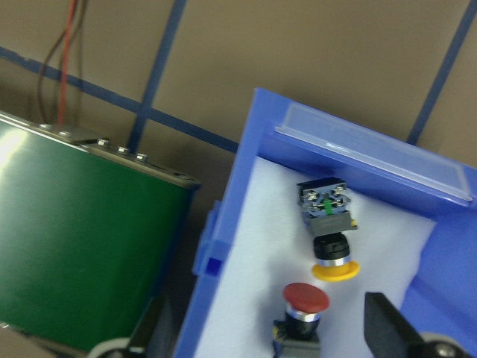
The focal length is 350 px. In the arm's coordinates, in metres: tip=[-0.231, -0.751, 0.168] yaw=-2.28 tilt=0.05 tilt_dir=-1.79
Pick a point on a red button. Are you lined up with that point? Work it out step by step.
Red button: pixel (305, 297)
Going straight down, the gripper lands at: (247, 232)
Error right in the picture ≈ 0.045 m
Error up in the picture ≈ -0.051 m
Picture right, in the arm's axes = (cos(yaw), sin(yaw)) = (cos(-2.28), sin(-2.28)) = (-0.651, -0.759)
Picture up, in the arm's axes = (-sin(yaw), cos(yaw)) = (0.759, -0.651)
Move = error right × picture right + error up × picture up = 0.045 × (-0.651, -0.759) + (-0.051) × (0.759, -0.651) = (-0.068, -0.001) m
New position = tip + move = (-0.231, -0.751) + (-0.068, -0.001) = (-0.299, -0.752) m
Length of the move = √((-0.068)² + (-0.001)²) = 0.068 m
Lined up (within 0.02 m)? 0.068 ≥ 0.02, so no
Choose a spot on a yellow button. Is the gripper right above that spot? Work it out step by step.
Yellow button: pixel (335, 271)
Going straight down, the gripper lands at: (247, 232)
Error right in the picture ≈ 0.070 m
Error up in the picture ≈ -0.031 m
Picture right, in the arm's axes = (cos(yaw), sin(yaw)) = (cos(-2.28), sin(-2.28)) = (-0.651, -0.759)
Picture up, in the arm's axes = (-sin(yaw), cos(yaw)) = (0.759, -0.651)
Move = error right × picture right + error up × picture up = 0.070 × (-0.651, -0.759) + (-0.031) × (0.759, -0.651) = (-0.069, -0.033) m
New position = tip + move = (-0.231, -0.751) + (-0.069, -0.033) = (-0.300, -0.784) m
Length of the move = √((-0.069)² + (-0.033)²) = 0.076 m
Lined up (within 0.02 m)? 0.076 ≥ 0.02, so no
